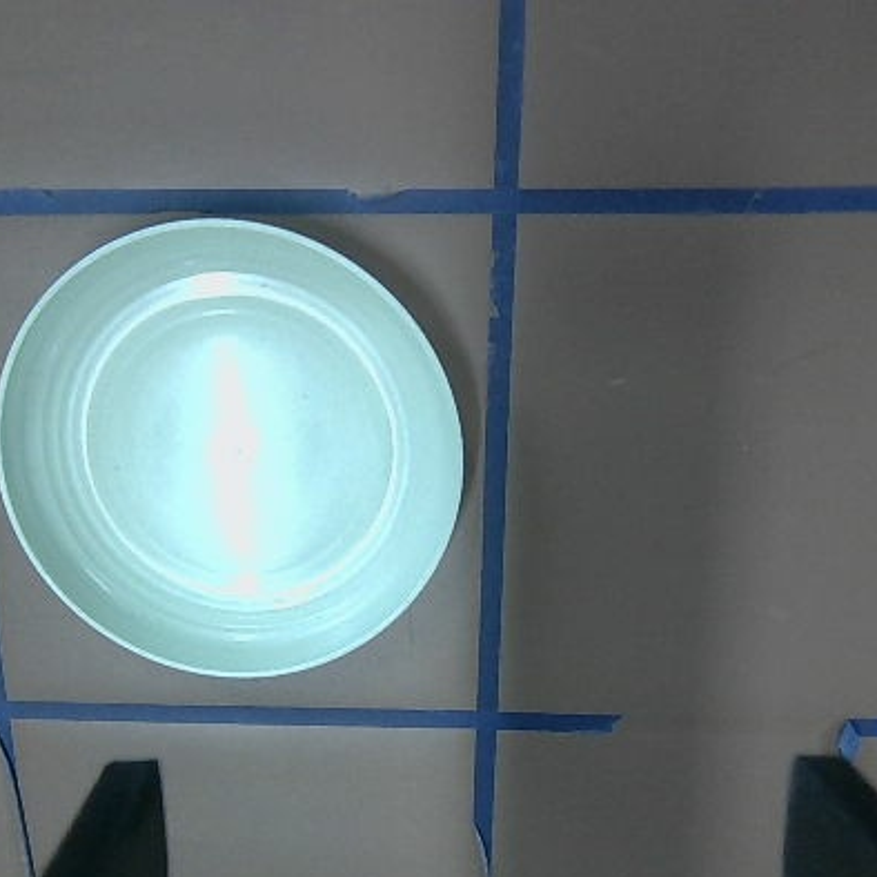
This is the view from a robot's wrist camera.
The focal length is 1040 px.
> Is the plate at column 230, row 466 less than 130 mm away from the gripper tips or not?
no
